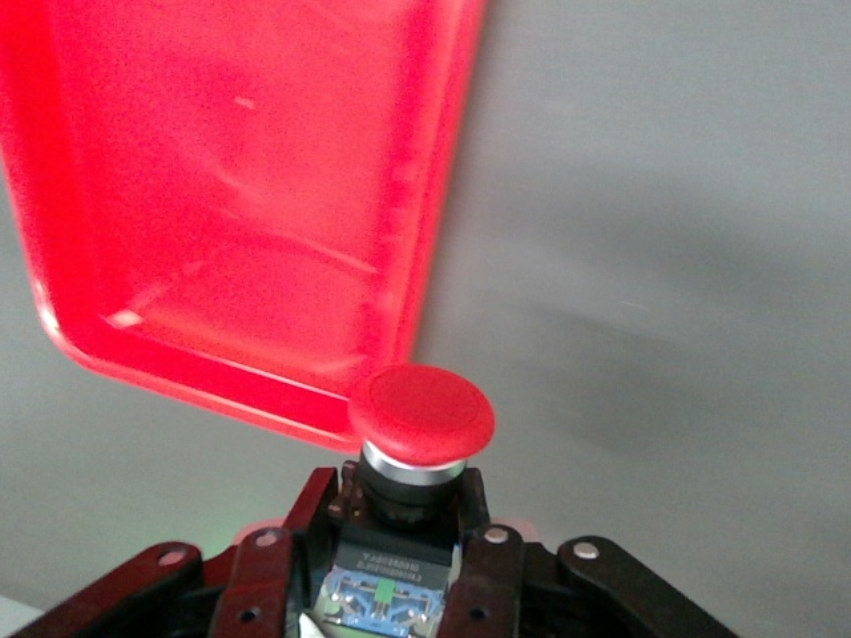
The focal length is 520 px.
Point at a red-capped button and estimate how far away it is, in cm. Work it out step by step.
Pixel: (423, 415)
Endpoints: (349, 415), (493, 415)
Apparent size = 493 - 349 = 144 px
True size ≈ 3.7 cm
Distance from the camera = focal length × true size / apparent size = 520 × 3.7 / 144 = 13.4 cm
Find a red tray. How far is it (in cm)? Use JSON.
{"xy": [229, 166], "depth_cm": 31.4}
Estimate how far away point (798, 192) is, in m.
0.25
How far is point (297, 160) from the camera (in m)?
0.30
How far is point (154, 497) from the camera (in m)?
0.50
